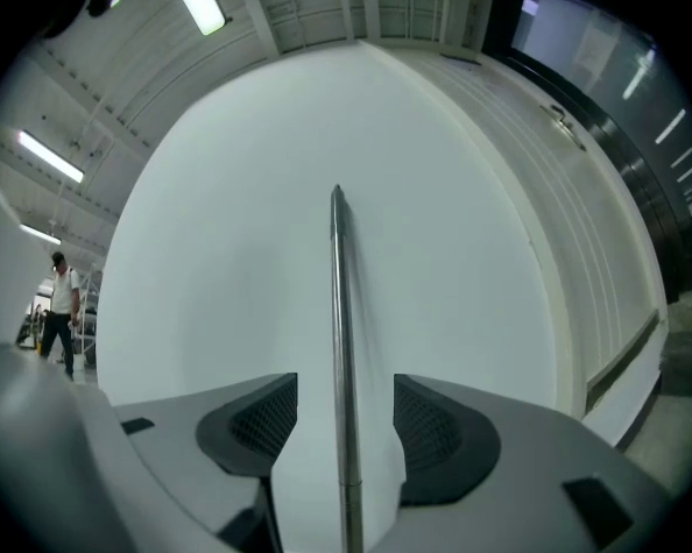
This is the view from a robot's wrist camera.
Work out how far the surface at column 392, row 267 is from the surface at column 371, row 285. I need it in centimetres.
4.1
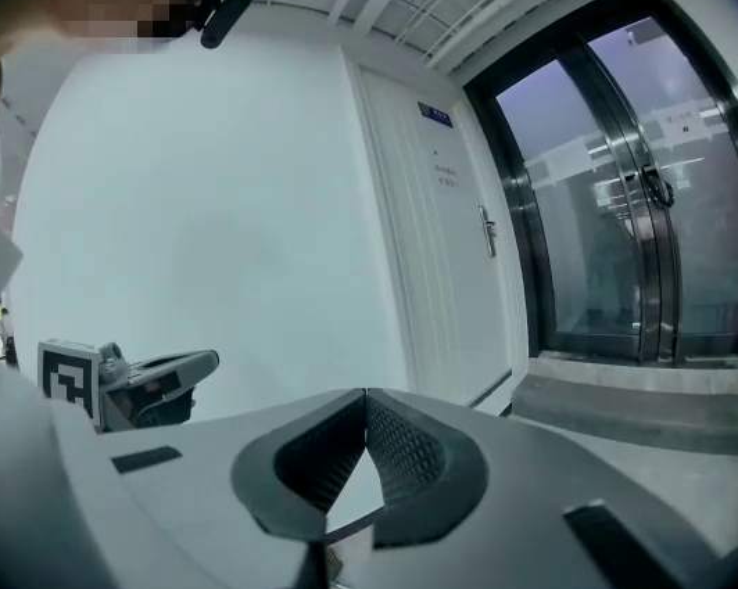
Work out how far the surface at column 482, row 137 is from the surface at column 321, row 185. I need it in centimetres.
156.5
